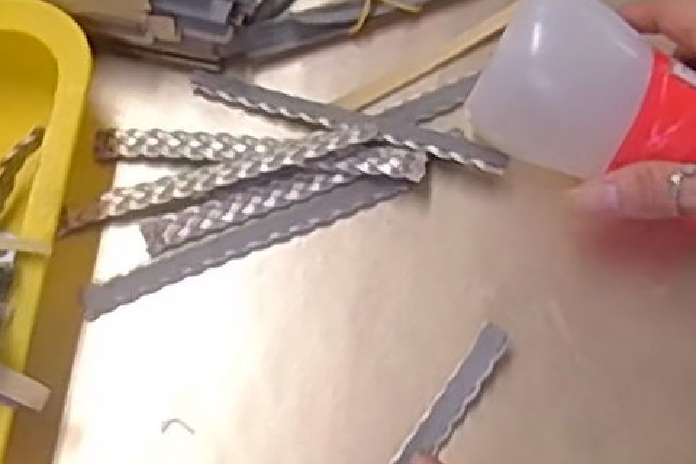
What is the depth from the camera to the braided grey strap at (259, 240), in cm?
40.3
